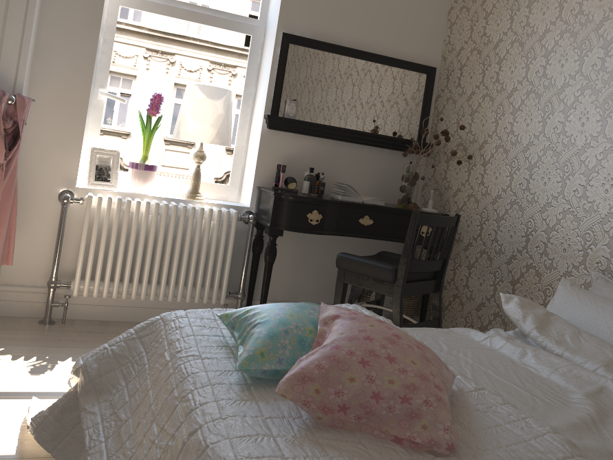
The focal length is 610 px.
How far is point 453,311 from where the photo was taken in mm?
3516

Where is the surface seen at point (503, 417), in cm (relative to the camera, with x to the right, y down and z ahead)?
(42, 39, 133)

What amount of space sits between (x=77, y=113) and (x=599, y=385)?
2.69m

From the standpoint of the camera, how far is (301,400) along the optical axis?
47.7 inches

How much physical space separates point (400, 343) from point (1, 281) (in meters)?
2.56

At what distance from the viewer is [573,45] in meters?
2.76

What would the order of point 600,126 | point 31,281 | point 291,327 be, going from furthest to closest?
1. point 31,281
2. point 600,126
3. point 291,327

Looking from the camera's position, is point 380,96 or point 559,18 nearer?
point 559,18

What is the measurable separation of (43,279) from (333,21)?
2170mm

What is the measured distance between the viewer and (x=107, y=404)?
1690 millimetres

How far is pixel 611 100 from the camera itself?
2537mm

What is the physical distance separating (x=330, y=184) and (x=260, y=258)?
613 mm

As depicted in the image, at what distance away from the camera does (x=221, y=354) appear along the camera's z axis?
1551mm

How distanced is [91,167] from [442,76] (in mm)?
2198

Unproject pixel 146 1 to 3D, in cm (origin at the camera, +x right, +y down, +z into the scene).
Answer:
(-93, -132, 341)

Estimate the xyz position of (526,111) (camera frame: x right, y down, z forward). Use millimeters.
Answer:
(1131, -606, 3041)

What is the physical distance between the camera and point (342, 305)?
6.92 feet

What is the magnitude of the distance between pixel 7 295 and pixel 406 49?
8.76ft

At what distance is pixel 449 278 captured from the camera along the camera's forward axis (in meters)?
3.57

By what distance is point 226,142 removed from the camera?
135 inches

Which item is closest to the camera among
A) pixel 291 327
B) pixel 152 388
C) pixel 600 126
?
pixel 291 327

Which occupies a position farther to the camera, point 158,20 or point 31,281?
point 158,20

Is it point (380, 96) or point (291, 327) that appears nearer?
point (291, 327)
